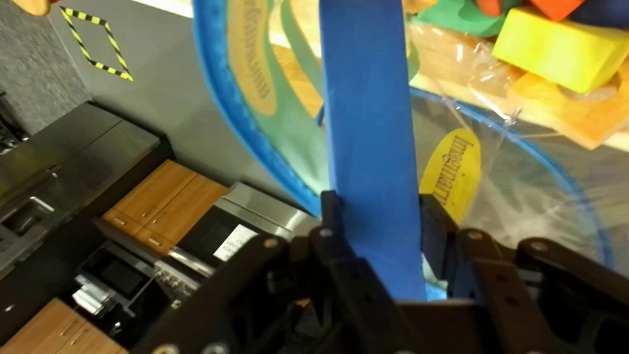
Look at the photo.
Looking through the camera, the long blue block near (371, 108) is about 7 in away.
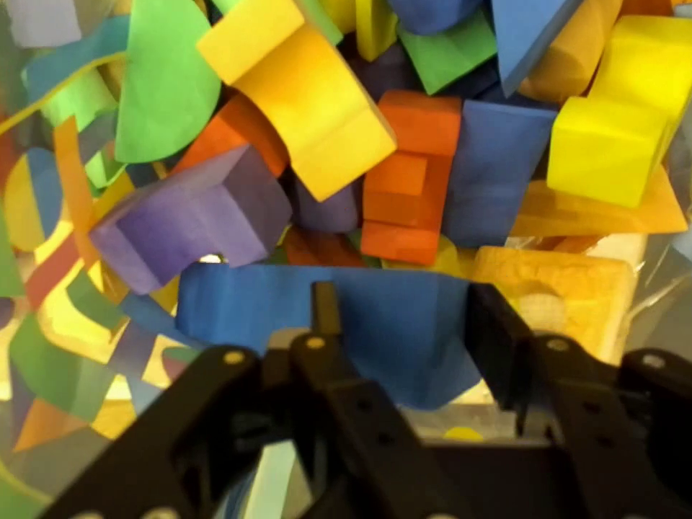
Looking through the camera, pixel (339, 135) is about 8 in away.
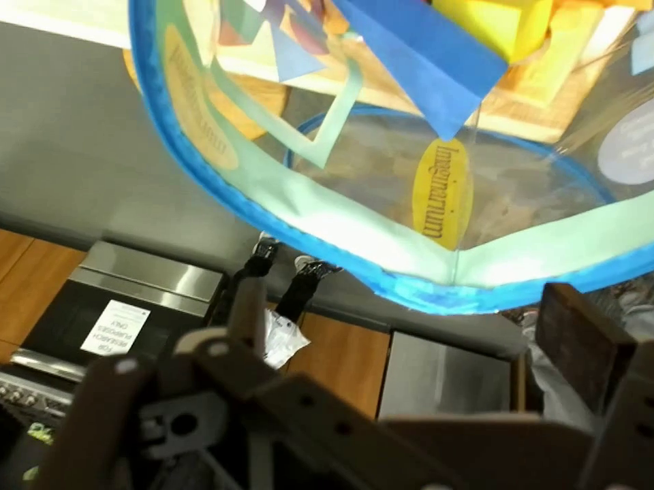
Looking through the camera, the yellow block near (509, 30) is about 14 in away.
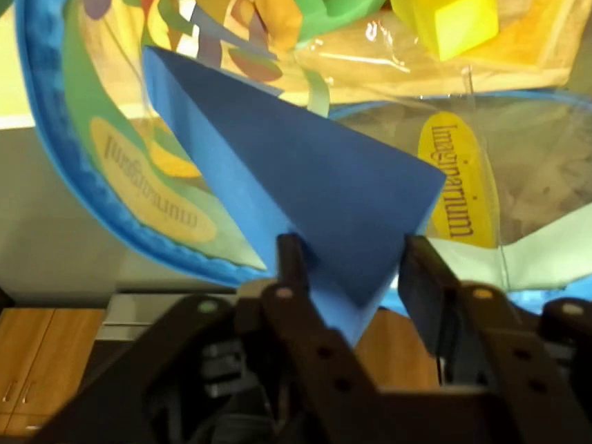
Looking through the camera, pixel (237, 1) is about 13 in away.
